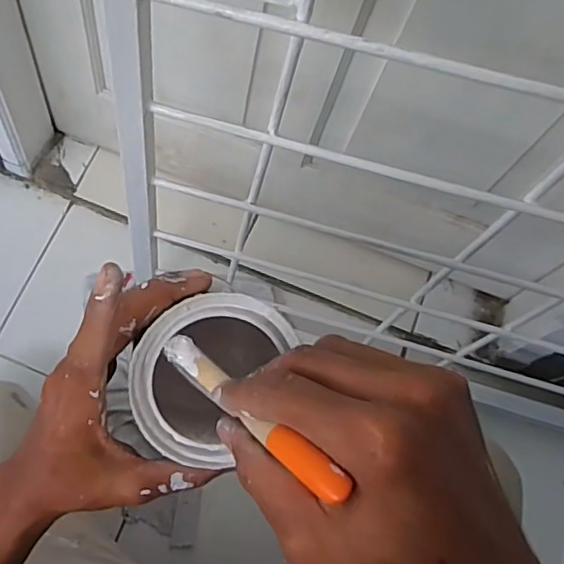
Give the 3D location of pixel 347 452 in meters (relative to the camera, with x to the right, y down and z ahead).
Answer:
(0.020, 0.057, 0.197)

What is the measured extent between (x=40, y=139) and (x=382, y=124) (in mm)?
563

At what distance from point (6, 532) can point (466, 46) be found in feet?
1.906

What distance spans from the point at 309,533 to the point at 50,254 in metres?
0.823

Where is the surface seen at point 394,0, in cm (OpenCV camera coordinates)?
(10.1, -26.9, 60.1)

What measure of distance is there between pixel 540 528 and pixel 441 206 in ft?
1.621

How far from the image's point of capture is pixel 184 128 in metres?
0.879

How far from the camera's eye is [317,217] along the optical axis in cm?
95.2

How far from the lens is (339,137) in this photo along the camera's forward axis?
0.787 m

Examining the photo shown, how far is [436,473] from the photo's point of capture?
19.8 cm

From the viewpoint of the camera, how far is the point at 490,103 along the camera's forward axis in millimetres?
679

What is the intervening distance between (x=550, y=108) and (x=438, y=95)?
0.358 ft

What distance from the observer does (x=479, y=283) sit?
0.983m

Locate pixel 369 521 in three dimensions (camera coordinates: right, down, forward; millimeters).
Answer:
(27, 80, 197)

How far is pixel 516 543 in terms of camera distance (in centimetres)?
22.4

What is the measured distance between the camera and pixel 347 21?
2.038 ft

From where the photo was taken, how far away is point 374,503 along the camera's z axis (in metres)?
0.195
